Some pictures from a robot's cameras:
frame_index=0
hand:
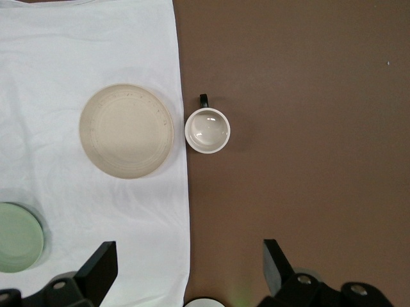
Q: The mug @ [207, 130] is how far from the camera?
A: About 23.4 inches.
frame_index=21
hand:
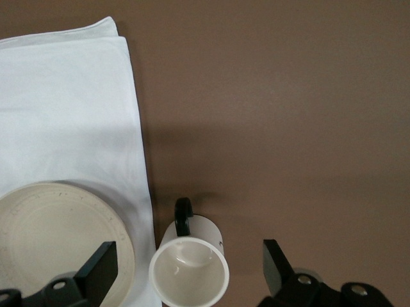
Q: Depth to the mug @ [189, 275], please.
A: About 14.0 inches.
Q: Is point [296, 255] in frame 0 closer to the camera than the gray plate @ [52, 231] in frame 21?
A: No.
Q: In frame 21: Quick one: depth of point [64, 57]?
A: About 13.2 inches.
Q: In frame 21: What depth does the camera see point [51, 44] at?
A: About 13.1 inches.
